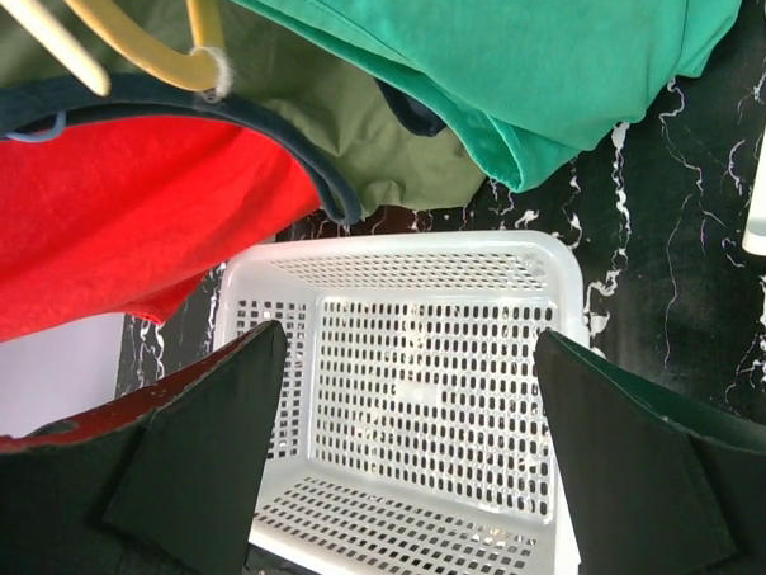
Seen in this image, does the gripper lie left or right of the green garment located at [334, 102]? right
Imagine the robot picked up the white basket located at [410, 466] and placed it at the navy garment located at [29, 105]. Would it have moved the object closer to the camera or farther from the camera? closer
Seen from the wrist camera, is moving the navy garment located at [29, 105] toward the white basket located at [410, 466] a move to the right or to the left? right
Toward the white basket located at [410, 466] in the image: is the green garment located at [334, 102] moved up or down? down
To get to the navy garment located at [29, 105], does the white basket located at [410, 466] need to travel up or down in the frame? up
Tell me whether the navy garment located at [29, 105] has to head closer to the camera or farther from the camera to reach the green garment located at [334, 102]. farther
